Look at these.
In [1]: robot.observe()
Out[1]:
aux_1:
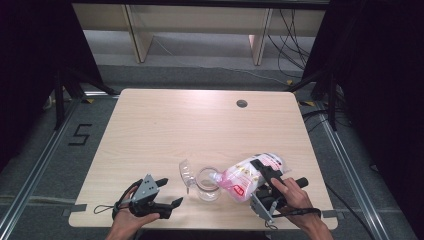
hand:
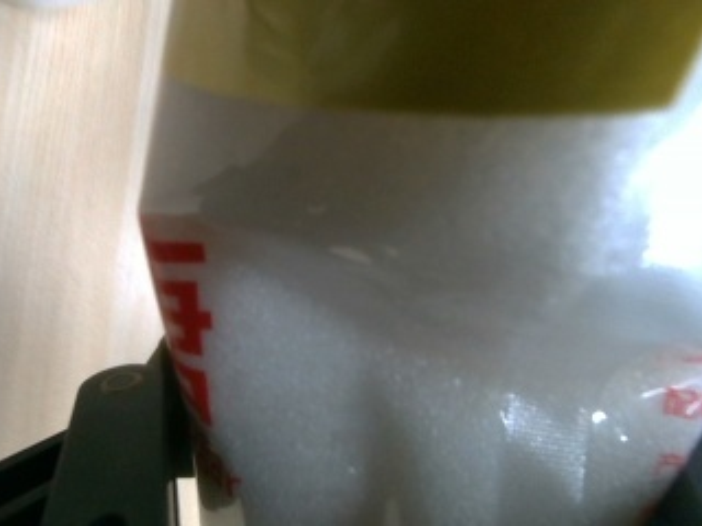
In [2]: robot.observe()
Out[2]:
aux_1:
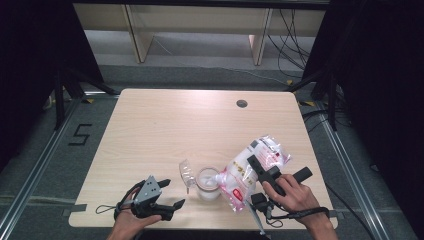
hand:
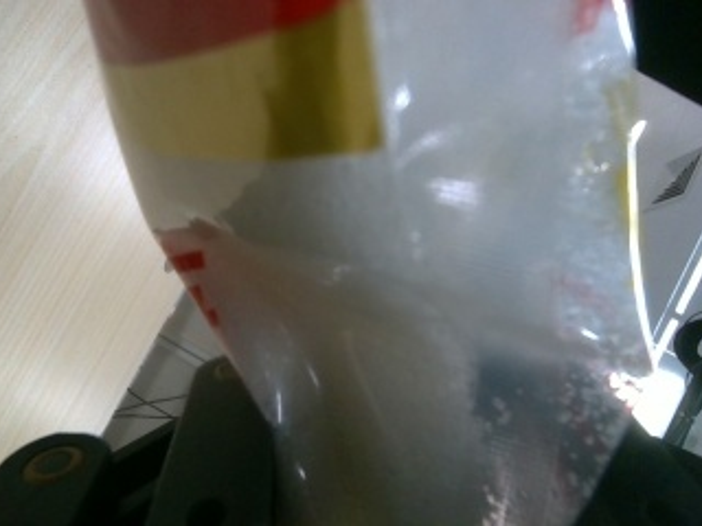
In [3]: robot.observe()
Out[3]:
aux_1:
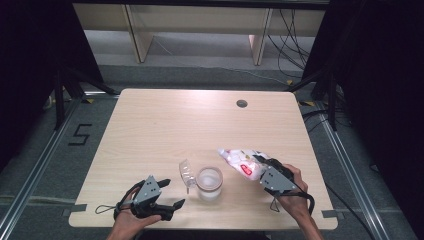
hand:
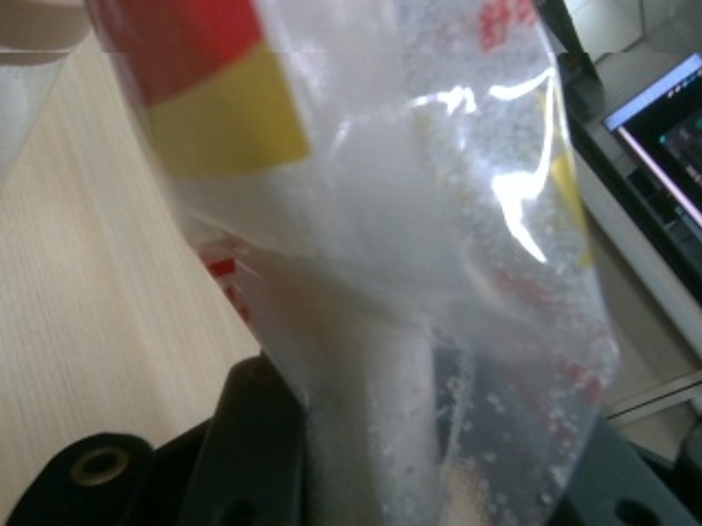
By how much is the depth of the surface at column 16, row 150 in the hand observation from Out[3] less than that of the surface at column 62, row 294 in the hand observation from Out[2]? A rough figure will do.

155 millimetres.

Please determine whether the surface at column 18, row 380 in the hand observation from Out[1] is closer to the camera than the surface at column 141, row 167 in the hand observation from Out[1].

Yep.

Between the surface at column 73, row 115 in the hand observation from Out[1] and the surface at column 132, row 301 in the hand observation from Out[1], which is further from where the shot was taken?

The surface at column 132, row 301 in the hand observation from Out[1].

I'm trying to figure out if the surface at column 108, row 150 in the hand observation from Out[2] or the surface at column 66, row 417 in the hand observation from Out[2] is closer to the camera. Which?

The surface at column 108, row 150 in the hand observation from Out[2].

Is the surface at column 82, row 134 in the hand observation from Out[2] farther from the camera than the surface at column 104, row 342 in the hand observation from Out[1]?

Yep.

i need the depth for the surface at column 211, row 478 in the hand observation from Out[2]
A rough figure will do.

54 millimetres.

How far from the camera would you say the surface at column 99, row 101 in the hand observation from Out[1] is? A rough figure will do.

179 millimetres.

